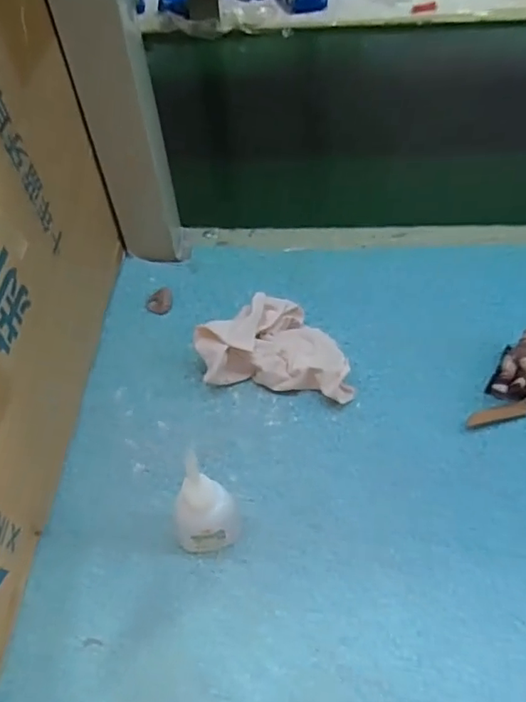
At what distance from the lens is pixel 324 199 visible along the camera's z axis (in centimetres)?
81.3

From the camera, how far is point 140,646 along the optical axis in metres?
0.273

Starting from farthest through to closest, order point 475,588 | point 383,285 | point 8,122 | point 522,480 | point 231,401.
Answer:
1. point 383,285
2. point 231,401
3. point 522,480
4. point 475,588
5. point 8,122

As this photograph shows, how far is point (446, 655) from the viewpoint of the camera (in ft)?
0.875

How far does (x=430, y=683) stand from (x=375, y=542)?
0.066 m

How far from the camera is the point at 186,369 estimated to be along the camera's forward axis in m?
0.374

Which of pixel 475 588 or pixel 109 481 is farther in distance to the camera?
pixel 109 481

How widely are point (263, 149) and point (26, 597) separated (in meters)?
0.682

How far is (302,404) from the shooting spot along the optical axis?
0.352 meters

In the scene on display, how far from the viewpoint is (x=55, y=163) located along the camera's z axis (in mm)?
302

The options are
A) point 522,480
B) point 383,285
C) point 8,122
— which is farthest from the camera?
point 383,285

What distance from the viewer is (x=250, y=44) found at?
708 millimetres

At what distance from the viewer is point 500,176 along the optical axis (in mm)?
713

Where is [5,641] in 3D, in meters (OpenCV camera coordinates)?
(-0.126, 0.141, 0.267)

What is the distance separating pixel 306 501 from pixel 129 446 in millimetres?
114

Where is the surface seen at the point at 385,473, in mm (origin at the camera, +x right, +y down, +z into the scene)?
(71, 71, 318)

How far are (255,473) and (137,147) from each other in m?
0.224

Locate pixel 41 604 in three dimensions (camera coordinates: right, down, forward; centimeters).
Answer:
(-11.6, 13.3, 28.8)

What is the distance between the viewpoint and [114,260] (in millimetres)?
417

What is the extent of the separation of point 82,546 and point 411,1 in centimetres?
74.9

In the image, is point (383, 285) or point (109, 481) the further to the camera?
point (383, 285)

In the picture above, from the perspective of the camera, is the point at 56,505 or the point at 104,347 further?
the point at 104,347

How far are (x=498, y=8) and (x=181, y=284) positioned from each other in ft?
1.930
